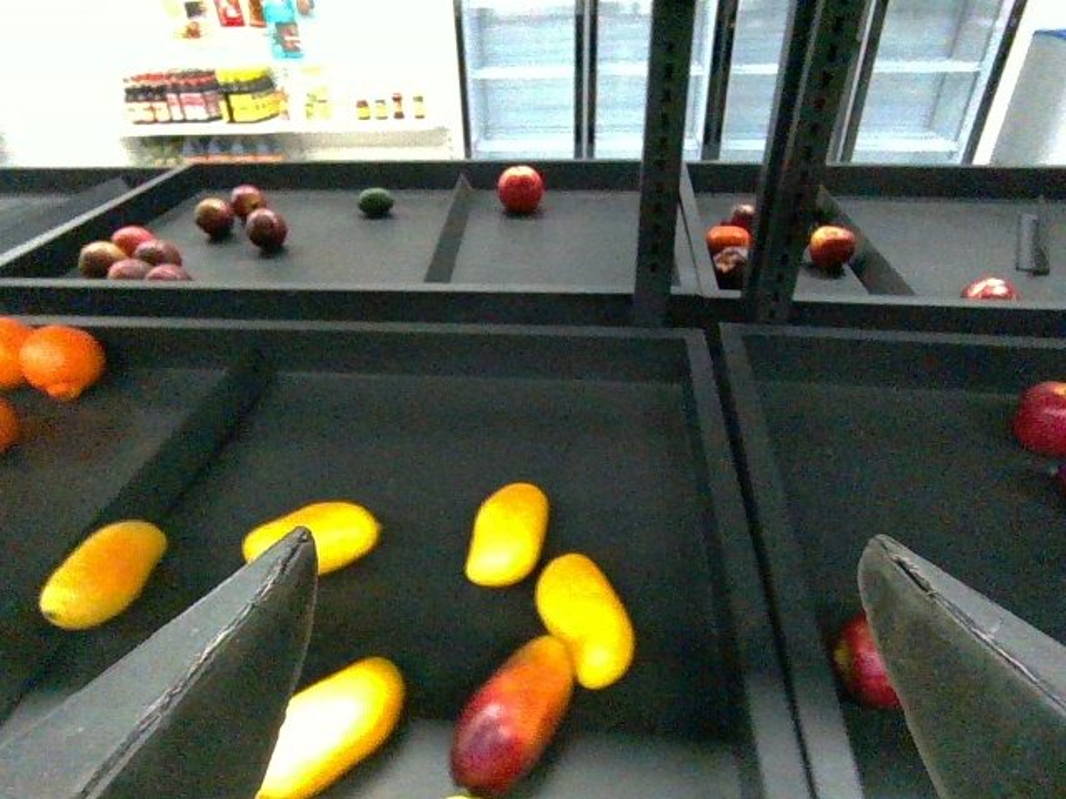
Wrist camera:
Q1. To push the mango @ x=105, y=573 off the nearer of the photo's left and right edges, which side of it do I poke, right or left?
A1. right

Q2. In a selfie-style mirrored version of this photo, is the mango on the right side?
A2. yes

